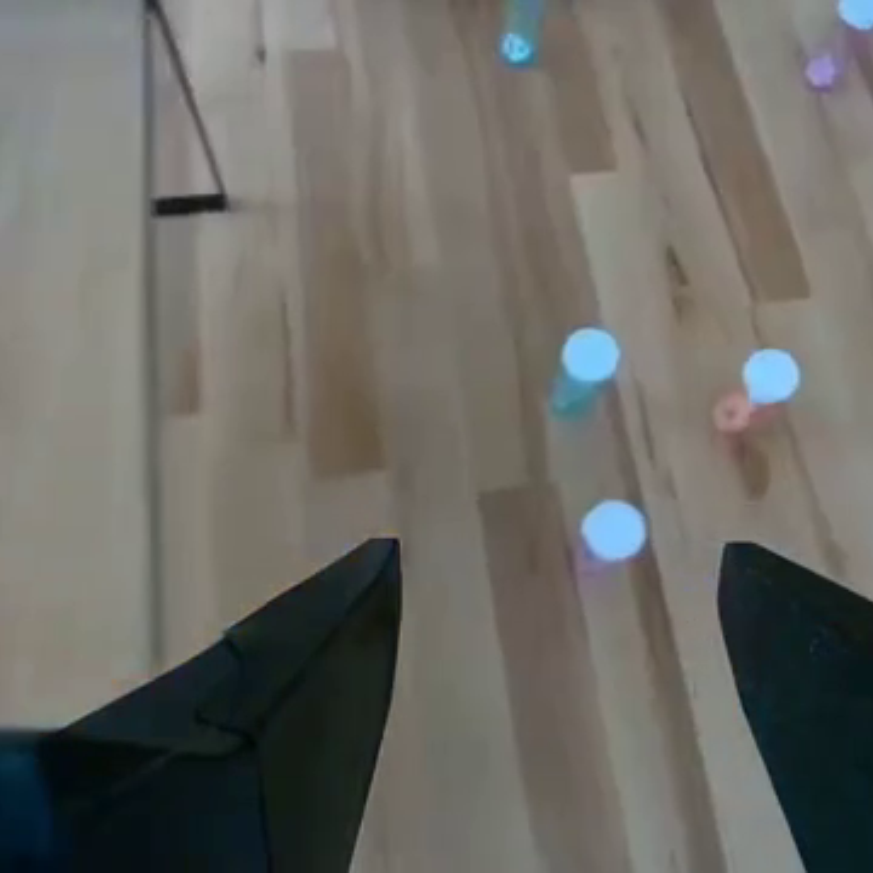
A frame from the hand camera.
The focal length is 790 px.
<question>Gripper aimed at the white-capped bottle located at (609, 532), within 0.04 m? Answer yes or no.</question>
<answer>no</answer>
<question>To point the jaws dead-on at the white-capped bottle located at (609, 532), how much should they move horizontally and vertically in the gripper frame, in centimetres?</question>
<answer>right by 3.5 cm, down by 9.9 cm</answer>
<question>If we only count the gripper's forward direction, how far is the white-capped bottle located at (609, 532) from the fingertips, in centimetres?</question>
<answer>21.6 cm</answer>
